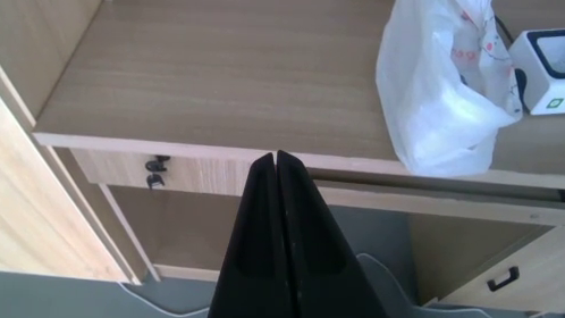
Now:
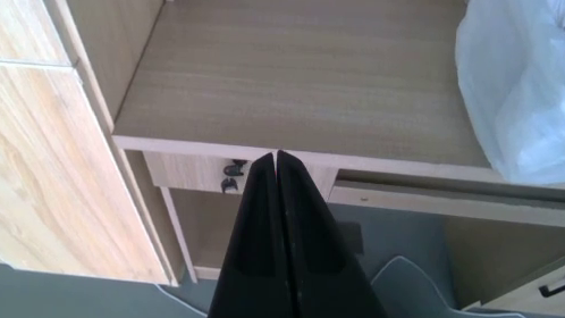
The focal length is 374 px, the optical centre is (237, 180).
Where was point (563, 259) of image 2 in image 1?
[503, 252]
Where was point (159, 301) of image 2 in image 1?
[122, 300]
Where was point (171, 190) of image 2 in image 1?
[110, 187]
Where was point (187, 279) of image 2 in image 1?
[150, 278]
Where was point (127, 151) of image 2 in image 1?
[55, 148]
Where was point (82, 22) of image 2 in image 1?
out of view
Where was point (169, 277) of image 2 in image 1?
[129, 275]
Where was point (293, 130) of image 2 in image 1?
[210, 125]
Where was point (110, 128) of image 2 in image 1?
[31, 125]
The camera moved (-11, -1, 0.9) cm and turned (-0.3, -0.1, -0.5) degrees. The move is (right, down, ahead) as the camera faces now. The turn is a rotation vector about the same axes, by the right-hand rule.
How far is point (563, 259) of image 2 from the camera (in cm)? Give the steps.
Match in image 1: (503, 252)
Lens distortion: small
Corrected for the turn = (503, 252) rotated by (0.3, 0.1, 0.5) degrees = (503, 252)
Shift in x = 503 - 563 = -60 px
Pixels from centre = 503 - 237 = 266 px
Depth = (focal length * move right - pixels from centre * move ahead) / shift = (374 * (-11) - 266 * 0.9) / (-60) = (-4114 - 239.4) / (-60) = -4353.4 / (-60) = 72.6 cm
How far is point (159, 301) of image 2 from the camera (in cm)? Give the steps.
Match in image 1: (122, 300)
Lens distortion: small
Corrected for the turn = (122, 300) rotated by (0.3, 0.1, 0.5) degrees = (122, 297)
Shift in x = 122 - 159 = -37 px
Pixels from centre = 122 - 237 = -115 px
Depth = (focal length * move right - pixels from centre * move ahead) / shift = (374 * (-11) - (-115) * 0.9) / (-37) = (-4114 - (-103.5)) / (-37) = -4010.5 / (-37) = 108.4 cm
